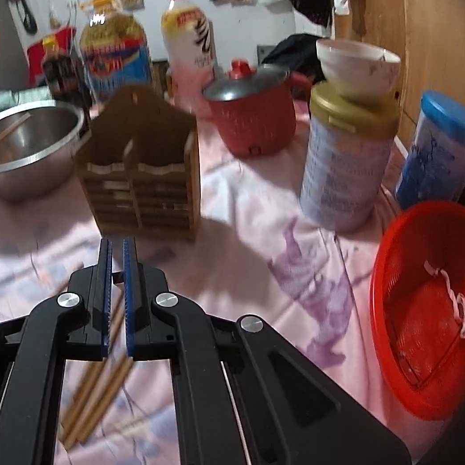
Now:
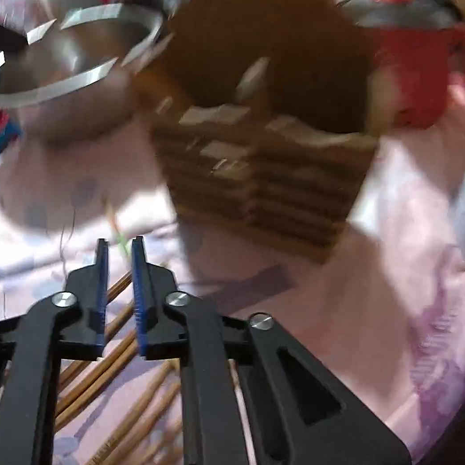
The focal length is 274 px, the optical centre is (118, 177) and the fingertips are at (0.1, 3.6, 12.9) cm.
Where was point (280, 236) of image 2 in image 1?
[160, 228]
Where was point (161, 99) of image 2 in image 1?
[86, 164]
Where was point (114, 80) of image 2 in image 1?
[58, 155]
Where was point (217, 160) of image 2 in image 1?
[116, 190]
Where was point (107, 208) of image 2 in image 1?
[58, 236]
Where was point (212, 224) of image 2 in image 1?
[124, 232]
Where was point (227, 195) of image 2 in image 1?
[127, 210]
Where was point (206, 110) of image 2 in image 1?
[106, 166]
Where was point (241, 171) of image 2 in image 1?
[129, 194]
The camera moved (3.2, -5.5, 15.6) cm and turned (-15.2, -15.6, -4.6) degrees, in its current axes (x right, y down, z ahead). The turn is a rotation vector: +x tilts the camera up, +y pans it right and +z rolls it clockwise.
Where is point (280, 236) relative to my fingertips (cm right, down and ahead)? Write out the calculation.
Same point in image 1: (160, 228)
Lens distortion: too large to triangulate
Estimated depth ≈ 15.2 cm
Right of the camera ≈ 10.5 cm
Down from the camera ≈ 3.8 cm
Offset = (right, down, depth) - fingertips = (10.5, 3.8, 15.2) - (0.1, 3.6, 12.9) = (10.4, 0.2, 2.3) cm
If I closed now, would that point be between the fingertips? no
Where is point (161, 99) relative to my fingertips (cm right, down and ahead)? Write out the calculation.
Same point in image 1: (86, 164)
Lens distortion: too large to triangulate
Estimated depth ≈ 15.1 cm
Right of the camera ≈ 2.4 cm
Down from the camera ≈ -4.5 cm
Offset = (right, down, depth) - fingertips = (2.4, -4.5, 15.1) - (0.1, 3.6, 12.9) = (2.3, -8.1, 2.2) cm
If I closed now, would that point be between the fingertips? no
